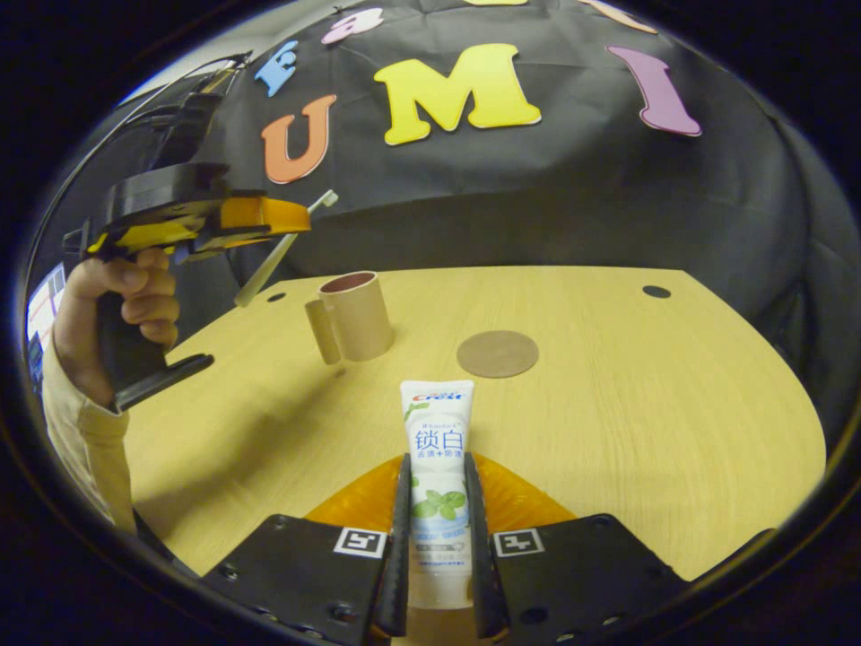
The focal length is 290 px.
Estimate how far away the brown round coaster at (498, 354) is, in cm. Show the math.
Physical size ≈ 9.3 cm
Opposite edges: (456, 354), (538, 354)
Size in pixels = 538 - 456 = 82 px
Depth = focal length × physical size / size in pixels = 290 × 9.3 / 82 = 32.9 cm
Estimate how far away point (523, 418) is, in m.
0.232
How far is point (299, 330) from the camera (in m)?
0.454
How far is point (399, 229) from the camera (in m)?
0.613
